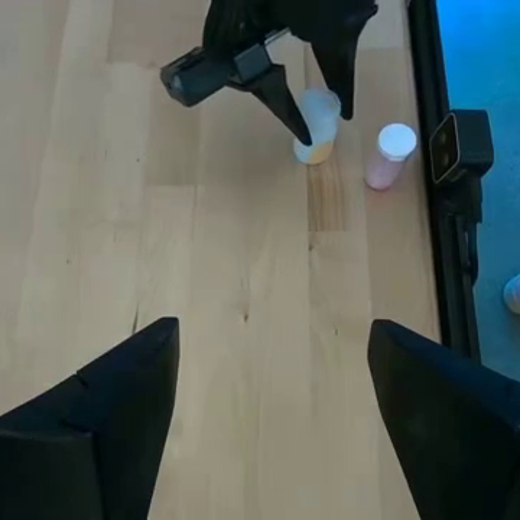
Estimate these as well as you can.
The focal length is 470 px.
1. Would the pink bottle at (396, 143) be too far for the gripper if its fingertips can move just 0.45 meters?
Options: Yes | No
No
2. Does the small white-capped bottle at (319, 106) appear to the left of the jaws?
Options: No | Yes
No
3. In the image, which vertical direction moves the gripper toward the small white-capped bottle at (319, 106)?
Options: down | up
up
